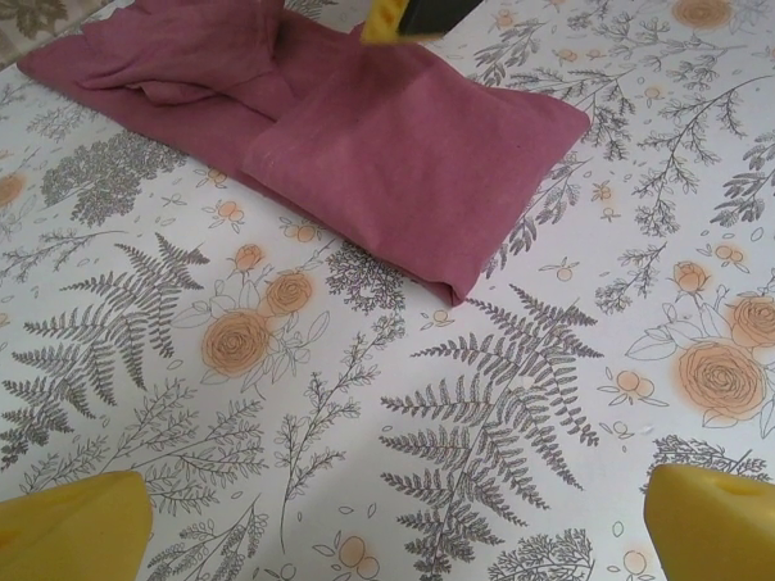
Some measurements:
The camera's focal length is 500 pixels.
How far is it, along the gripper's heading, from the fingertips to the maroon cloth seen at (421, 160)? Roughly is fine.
Approx. 25 centimeters.

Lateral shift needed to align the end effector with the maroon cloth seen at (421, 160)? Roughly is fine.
Right 2 centimeters.

